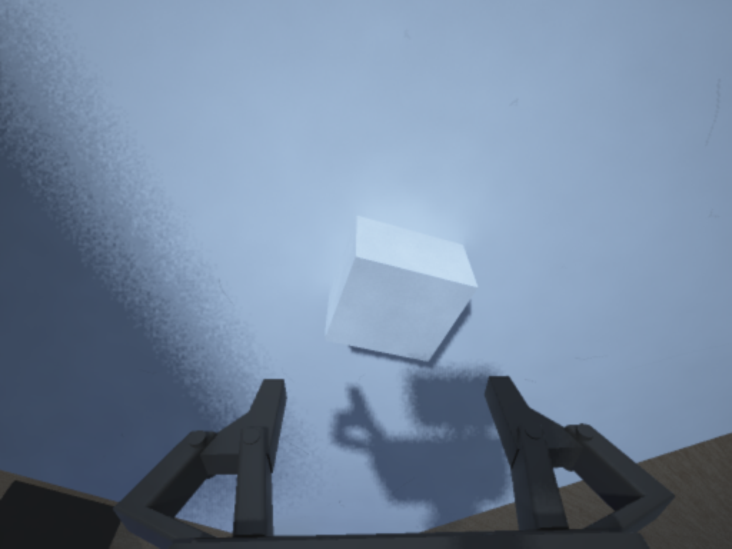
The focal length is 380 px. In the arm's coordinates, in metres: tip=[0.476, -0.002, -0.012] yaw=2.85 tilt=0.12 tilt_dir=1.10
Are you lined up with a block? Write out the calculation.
Block: at (398, 290)
Where the gripper would land: (382, 310)
Error right in the image ≈ 0.006 m
Error up in the image ≈ 0.011 m
Image right, in the arm's axes = (cos(yaw), sin(yaw)) = (cos(2.85), sin(2.85)) = (-0.958, 0.287)
Image up, in the arm's axes = (-sin(yaw), cos(yaw)) = (-0.287, -0.958)
Move = error right × image right + error up × image up = 0.006 × (-0.958, 0.287) + 0.011 × (-0.287, -0.958) = (-0.009, -0.009) m
Target = tip + move = (0.476, -0.002) + (-0.009, -0.009) = (0.467, -0.011) m
Length of the move = √((-0.009)² + (-0.009)²) = 0.013 m
Lined up (within 0.02 m)? 0.013 < 0.02, so yes
